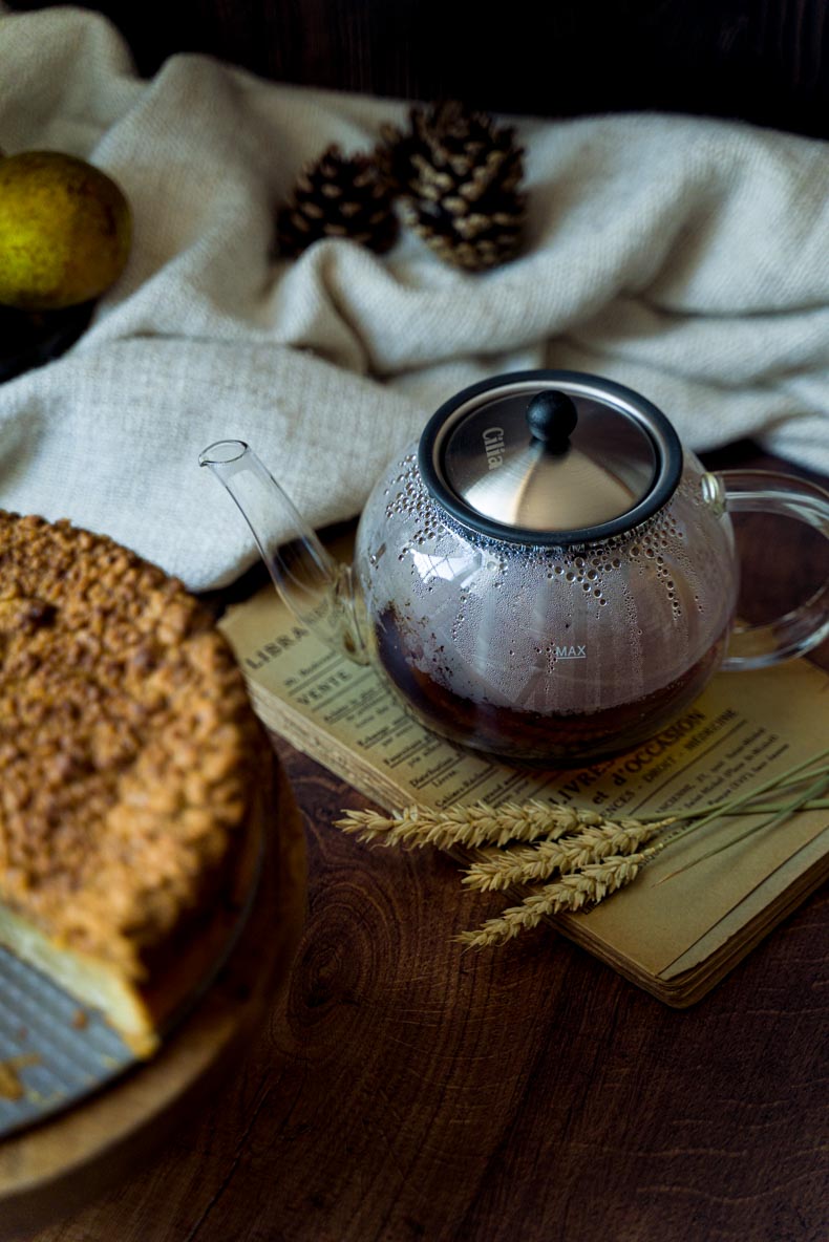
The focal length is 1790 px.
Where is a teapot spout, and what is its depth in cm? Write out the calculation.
Position in the image: (291, 549)
Edges: (219, 440), (365, 663)
Apparent span = √((365 - 219)² + (663 - 440)²) = 267 px
True span ≈ 9.4 cm
Distance = focal length · true span / apparent span = 1790 · 9.4 / 267 = 63.0 cm
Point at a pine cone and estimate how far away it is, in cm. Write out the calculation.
Position in the image: (458, 183)
Edges: (412, 108), (504, 261)
Apparent span = √((504 - 412)² + (261 - 108)²) = 179 px
True span ≈ 7.1 cm
Distance = focal length · true span / apparent span = 1790 · 7.1 / 179 = 71.0 cm
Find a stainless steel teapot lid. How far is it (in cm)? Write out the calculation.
Position in the image: (551, 457)
Edges: (419, 454), (680, 459)
Apparent span = √((680 - 419)² + (459 - 454)²) = 261 px
True span ≈ 8.1 cm
Distance = focal length · true span / apparent span = 1790 · 8.1 / 261 = 55.6 cm
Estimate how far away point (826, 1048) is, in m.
0.549
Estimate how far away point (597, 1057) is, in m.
0.551
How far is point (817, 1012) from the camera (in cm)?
55.8
